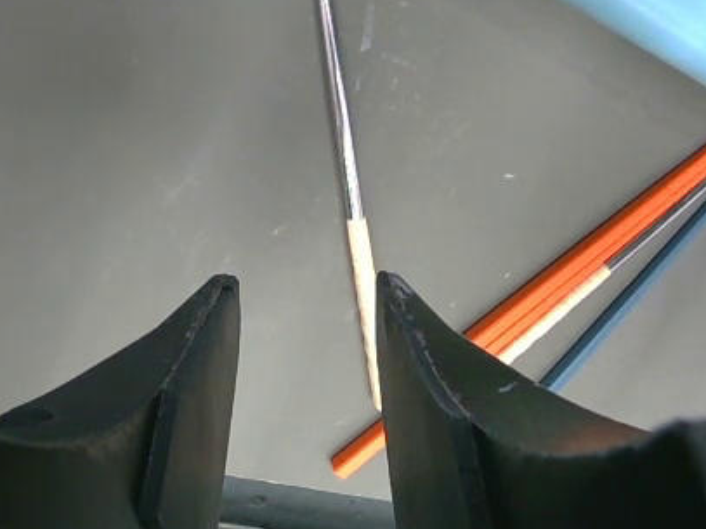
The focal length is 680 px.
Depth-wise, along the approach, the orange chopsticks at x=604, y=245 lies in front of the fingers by 0.071 metres.
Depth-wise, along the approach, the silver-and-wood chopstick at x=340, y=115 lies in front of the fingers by 0.073 metres.
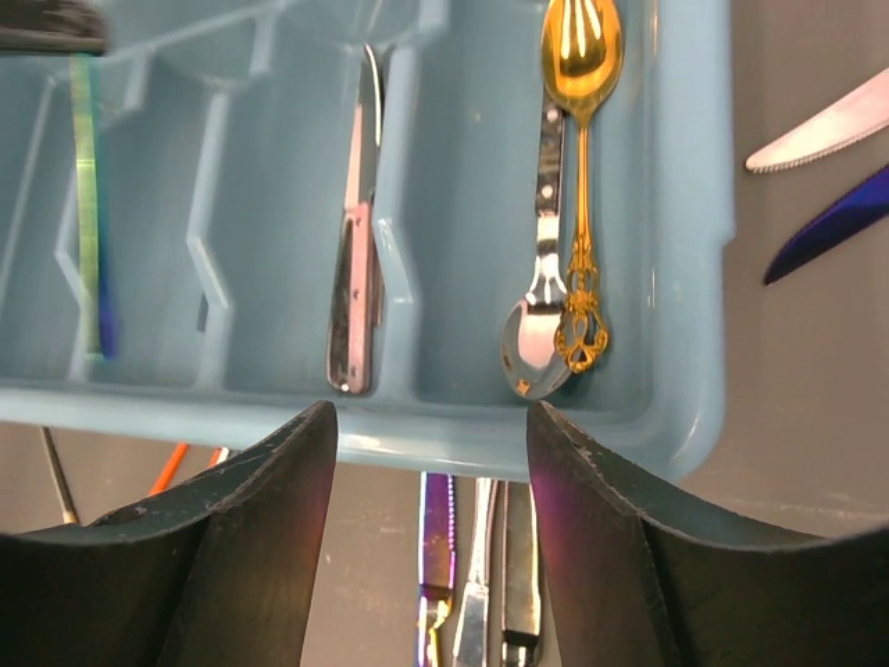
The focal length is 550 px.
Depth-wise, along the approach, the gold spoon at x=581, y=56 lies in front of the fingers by 0.208 metres.
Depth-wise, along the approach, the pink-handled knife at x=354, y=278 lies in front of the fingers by 0.158 metres.
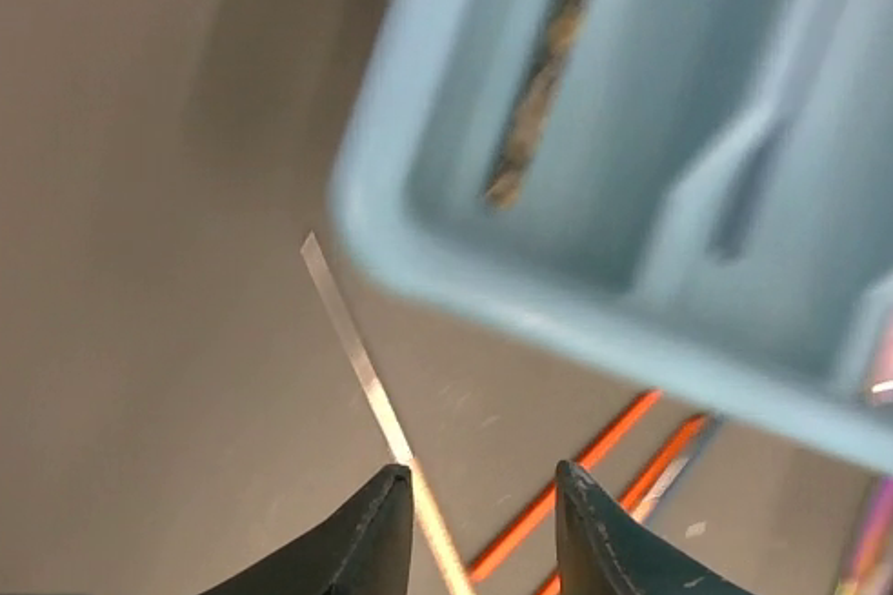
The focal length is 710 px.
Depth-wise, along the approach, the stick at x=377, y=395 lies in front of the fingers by 0.111 metres.
